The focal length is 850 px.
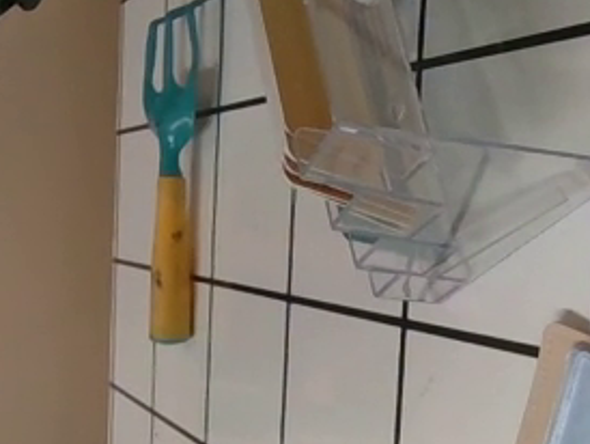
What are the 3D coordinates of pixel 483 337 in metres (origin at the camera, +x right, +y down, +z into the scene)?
(0.066, 0.040, 0.290)

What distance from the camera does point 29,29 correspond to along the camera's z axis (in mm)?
728

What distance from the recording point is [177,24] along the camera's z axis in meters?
0.552

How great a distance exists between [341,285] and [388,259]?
11.4 centimetres

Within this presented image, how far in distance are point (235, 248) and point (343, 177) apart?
0.270 m

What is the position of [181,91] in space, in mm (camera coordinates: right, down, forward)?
(-65, -75, 514)

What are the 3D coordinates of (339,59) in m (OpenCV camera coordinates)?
(0.011, -0.038, 0.209)

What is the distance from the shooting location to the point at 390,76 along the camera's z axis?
0.719ft

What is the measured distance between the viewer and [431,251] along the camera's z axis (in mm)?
264

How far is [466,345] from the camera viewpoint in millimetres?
298

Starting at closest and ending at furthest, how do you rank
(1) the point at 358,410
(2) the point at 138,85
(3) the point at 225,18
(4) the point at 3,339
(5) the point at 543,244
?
(5) the point at 543,244
(1) the point at 358,410
(3) the point at 225,18
(2) the point at 138,85
(4) the point at 3,339

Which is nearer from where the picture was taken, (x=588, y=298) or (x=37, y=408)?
(x=588, y=298)

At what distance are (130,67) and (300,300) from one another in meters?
0.322

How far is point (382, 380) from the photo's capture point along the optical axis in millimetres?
345

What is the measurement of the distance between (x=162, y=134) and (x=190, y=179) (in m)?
0.034

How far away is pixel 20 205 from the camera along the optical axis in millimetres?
729

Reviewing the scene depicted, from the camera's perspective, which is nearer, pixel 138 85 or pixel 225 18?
pixel 225 18

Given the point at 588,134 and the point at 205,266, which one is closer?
the point at 588,134

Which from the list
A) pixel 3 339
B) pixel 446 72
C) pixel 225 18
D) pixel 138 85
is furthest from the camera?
pixel 3 339

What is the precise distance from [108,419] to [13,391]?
0.092 metres

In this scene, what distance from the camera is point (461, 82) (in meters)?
0.310

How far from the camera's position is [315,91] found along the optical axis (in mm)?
224

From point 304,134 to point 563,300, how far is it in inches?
3.99
